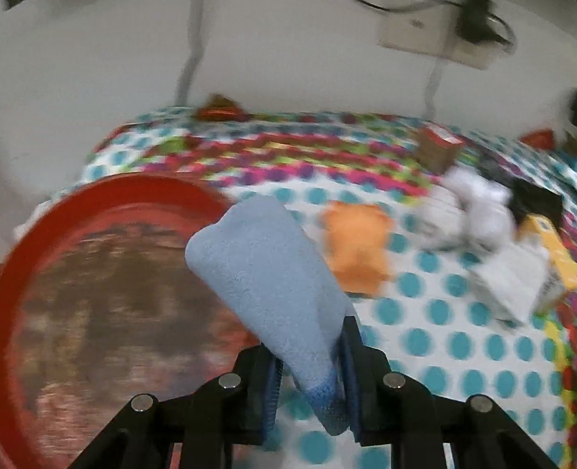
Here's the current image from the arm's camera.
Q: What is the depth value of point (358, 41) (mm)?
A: about 326 mm
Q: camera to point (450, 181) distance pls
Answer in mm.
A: about 275 mm
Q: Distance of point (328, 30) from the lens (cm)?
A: about 31.9 cm
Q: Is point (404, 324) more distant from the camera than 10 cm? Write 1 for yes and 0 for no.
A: 1
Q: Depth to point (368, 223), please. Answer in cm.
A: about 22.1 cm
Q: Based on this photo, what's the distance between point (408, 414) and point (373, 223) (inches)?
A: about 6.9 in
